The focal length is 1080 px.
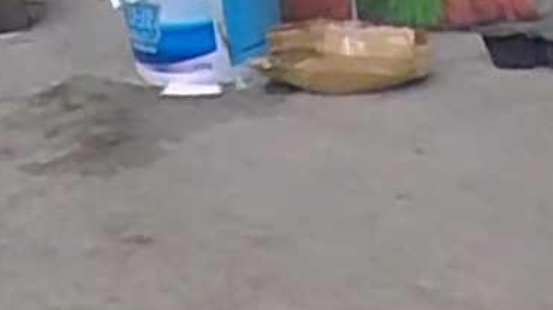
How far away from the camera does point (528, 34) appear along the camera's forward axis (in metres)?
1.434

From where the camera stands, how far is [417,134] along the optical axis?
134.9cm

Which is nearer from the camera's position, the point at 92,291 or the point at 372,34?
the point at 92,291

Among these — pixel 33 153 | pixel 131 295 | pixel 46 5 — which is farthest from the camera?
pixel 46 5

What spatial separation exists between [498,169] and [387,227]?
168mm

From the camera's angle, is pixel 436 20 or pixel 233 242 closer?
pixel 233 242

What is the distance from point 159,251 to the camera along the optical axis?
113.0 cm

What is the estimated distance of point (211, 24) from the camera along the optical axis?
1.515 m

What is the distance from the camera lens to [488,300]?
1.000 metres

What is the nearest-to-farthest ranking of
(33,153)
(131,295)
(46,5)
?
(131,295) < (33,153) < (46,5)

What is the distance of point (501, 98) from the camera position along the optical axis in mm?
1410

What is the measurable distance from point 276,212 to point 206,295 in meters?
0.172

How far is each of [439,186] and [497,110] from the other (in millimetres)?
204

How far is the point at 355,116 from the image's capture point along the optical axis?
1409mm

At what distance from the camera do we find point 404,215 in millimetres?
1168

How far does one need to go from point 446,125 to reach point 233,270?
0.411m

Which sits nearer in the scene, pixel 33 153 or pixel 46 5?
pixel 33 153

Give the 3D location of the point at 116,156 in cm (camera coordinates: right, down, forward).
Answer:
(-20.7, 0.2, 138.6)

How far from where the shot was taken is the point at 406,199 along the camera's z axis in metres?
1.201

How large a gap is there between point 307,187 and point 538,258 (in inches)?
11.69

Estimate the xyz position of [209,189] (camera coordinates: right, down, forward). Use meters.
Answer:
(-0.078, 0.040, 1.261)

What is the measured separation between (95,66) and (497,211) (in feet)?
2.722

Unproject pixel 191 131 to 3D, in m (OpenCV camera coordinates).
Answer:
(-0.111, -0.031, 1.411)
